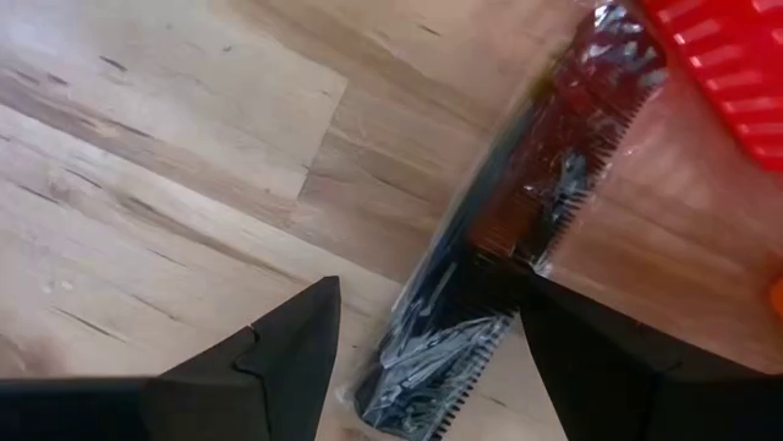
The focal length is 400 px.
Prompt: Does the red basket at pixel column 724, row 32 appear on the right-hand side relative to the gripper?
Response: yes

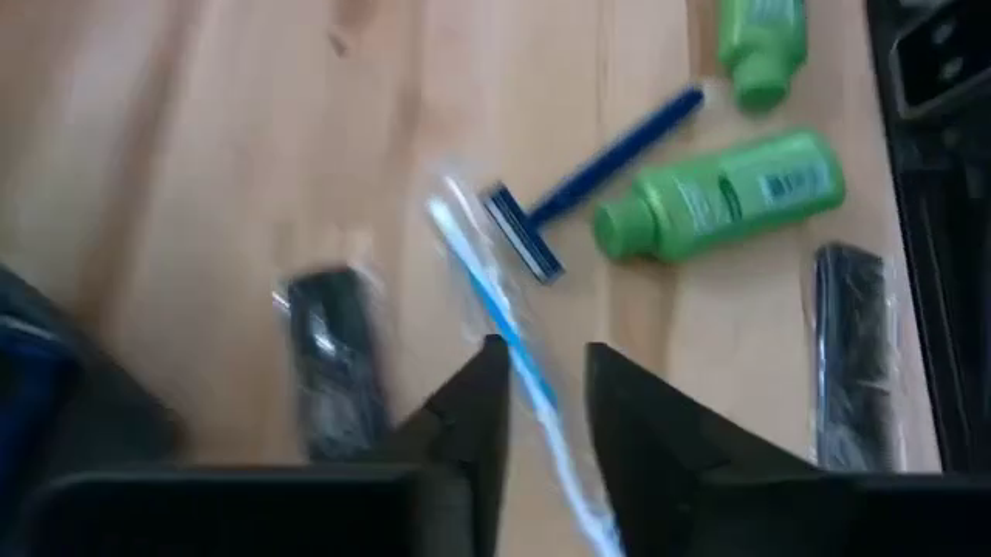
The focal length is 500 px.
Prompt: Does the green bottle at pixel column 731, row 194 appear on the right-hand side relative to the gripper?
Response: yes

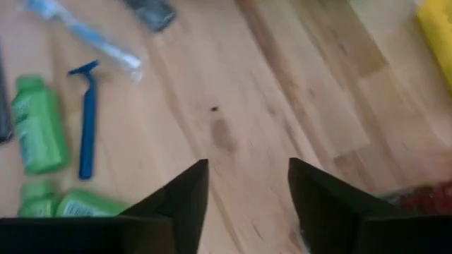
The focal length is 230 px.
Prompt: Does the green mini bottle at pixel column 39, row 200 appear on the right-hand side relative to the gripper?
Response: no

